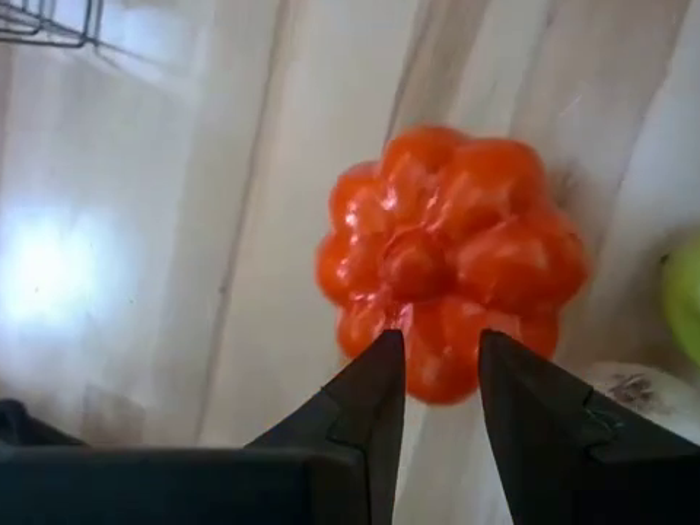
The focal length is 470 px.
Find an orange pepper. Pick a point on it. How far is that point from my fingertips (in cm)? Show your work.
Where the fingertips would meet: at (443, 349), depth ≈ 11.0 cm
Orange pepper: at (451, 260), depth ≈ 12.3 cm
Forward = object depth − fingertip depth = 12.3 − 11.0 = 1.3 cm
Right of the fingertips ≈ 0.3 cm
Down from the fingertips ≈ -2.1 cm
Total distance = √(forward² + right² + down²) = √(1.3² + 0.3² + (-2.1)²) = 2.5 cm
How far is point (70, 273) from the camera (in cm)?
23.2
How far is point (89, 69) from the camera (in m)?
0.215
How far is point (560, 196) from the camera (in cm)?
16.3
